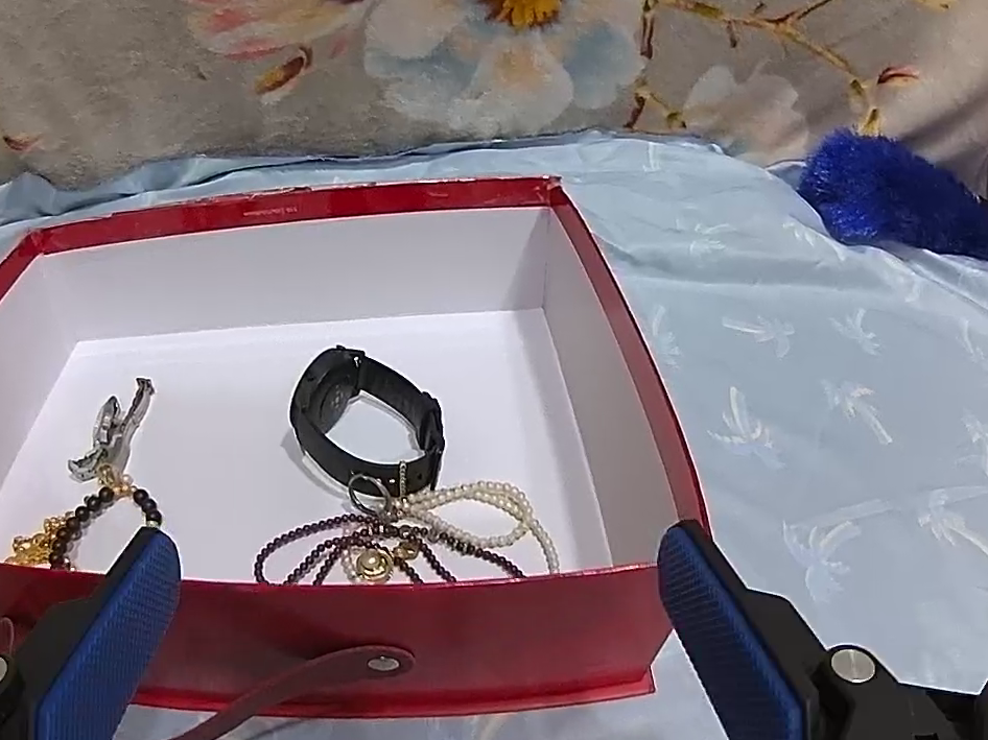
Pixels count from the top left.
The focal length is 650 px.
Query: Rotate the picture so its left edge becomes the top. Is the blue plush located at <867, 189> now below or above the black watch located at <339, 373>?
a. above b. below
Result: b
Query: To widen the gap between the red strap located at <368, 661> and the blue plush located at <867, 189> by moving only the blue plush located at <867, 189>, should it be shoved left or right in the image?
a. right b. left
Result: a
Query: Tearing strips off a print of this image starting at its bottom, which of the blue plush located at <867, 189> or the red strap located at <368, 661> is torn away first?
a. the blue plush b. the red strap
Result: b
